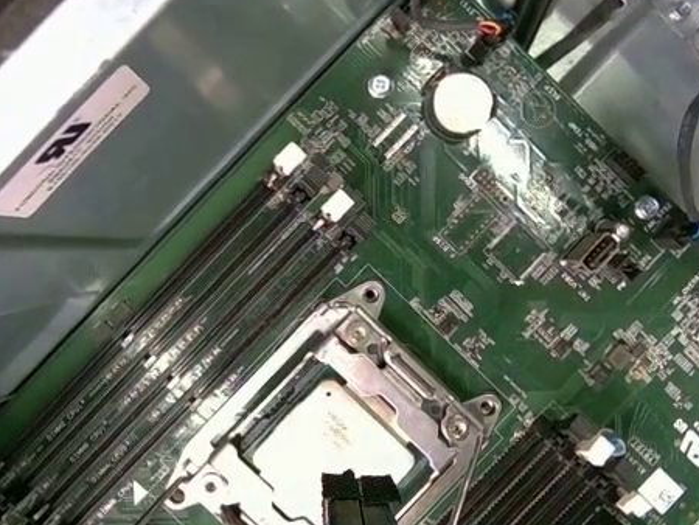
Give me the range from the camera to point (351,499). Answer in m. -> The camera is 0.138 metres from point (351,499).
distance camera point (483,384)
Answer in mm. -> Depth: 213 millimetres.
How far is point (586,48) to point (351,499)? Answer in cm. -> It comes to 18.2 centimetres.
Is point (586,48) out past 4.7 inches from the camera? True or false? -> true
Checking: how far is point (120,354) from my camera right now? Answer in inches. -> About 7.9 inches.
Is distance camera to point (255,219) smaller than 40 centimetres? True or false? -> true
